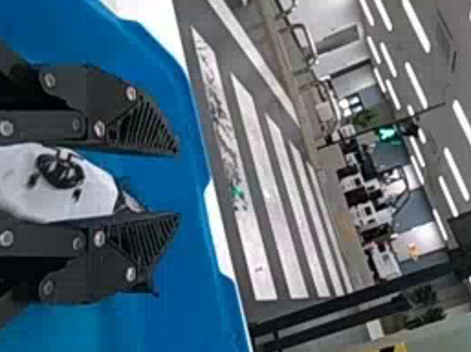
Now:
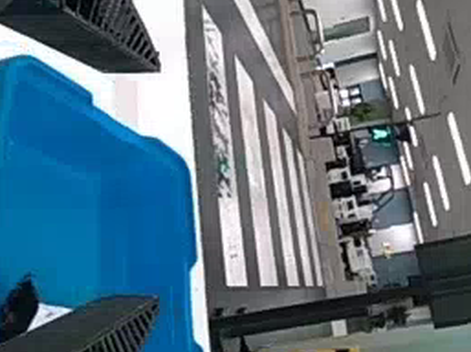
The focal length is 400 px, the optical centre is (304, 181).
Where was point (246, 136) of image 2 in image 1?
[254, 151]
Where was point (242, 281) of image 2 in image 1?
[271, 294]
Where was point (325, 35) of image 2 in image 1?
[317, 48]
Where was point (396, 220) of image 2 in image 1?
[417, 221]
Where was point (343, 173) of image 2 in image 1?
[356, 180]
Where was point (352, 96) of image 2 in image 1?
[352, 105]
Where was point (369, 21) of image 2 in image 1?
[357, 29]
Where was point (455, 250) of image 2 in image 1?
out of view
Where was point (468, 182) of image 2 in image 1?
out of view
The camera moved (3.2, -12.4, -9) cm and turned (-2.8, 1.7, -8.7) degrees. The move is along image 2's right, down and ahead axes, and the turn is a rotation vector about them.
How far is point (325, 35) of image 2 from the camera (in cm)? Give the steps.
In image 1: (317, 48)
Lens distortion: small
Corrected for the turn = (317, 48) rotated by (2.8, -1.7, 8.7) degrees = (327, 29)
Disparity in y = 29 - 35 = -6 px, too small to triangulate
Depth ≈ 818.8 cm
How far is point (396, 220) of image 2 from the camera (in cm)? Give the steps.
In image 1: (417, 221)
Lens distortion: small
Corrected for the turn = (417, 221) rotated by (2.8, -1.7, 8.7) degrees = (398, 217)
Disparity in y = 217 - 220 = -3 px, too small to triangulate
Depth ≈ 937.7 cm
